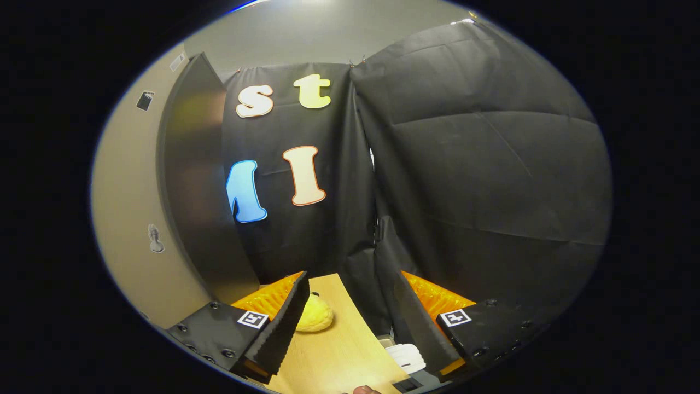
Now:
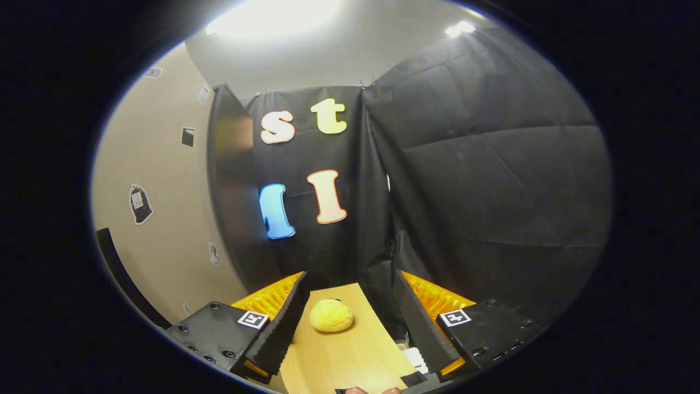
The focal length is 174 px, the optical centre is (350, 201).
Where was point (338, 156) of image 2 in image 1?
[319, 132]
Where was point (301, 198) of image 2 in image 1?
[275, 176]
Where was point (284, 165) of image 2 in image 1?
[258, 141]
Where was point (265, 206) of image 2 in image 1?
[234, 184]
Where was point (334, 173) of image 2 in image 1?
[314, 149]
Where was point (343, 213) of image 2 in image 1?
[322, 194]
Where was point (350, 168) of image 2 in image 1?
[332, 145]
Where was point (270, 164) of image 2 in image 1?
[243, 140]
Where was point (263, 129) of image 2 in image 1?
[239, 103]
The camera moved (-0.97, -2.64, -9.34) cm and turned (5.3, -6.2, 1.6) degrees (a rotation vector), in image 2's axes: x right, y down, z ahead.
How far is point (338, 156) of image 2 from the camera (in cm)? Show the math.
Same point in image 1: (319, 132)
Lens distortion: too large to triangulate
Depth by eye: about 92.4 cm
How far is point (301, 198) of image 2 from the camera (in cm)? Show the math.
Same point in image 1: (275, 176)
Lens distortion: small
Without the rotation = (275, 176) rotated by (-5.3, 6.2, -1.6) degrees = (297, 195)
Shift in x = 297 - 301 = -4 px, too small to triangulate
Depth by eye: about 86.0 cm
